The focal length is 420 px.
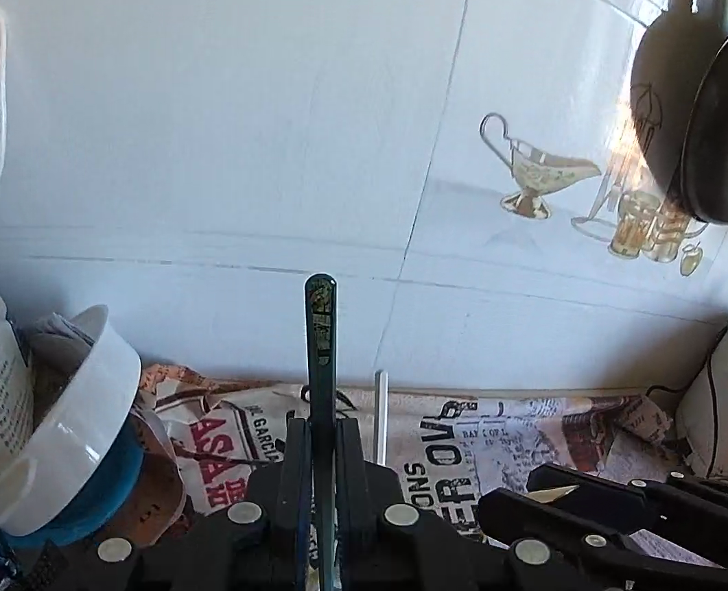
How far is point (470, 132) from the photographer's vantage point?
0.296 m

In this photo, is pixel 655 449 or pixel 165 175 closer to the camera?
pixel 165 175

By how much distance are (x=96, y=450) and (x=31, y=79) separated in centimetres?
26.6

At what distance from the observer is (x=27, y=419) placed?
20.5 cm

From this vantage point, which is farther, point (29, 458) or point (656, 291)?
point (656, 291)

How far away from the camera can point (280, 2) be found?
0.224 meters

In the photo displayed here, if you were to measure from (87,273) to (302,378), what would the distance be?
8.74 inches

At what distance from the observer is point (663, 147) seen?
1.053 ft

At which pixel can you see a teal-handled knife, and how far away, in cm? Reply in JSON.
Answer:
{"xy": [322, 364], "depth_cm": 10.6}

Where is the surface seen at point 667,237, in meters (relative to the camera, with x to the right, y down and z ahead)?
(0.343, -0.071, 0.383)

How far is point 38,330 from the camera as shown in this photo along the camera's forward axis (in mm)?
230

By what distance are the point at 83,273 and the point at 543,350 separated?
1.523 feet

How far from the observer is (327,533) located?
0.368 ft

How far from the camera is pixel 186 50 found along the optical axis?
9.00 inches

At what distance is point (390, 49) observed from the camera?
0.834ft

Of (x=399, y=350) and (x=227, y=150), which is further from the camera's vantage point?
(x=399, y=350)

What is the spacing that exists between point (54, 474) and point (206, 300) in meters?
0.195

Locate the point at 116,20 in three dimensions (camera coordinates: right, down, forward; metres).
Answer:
(-0.159, -0.191, 0.203)
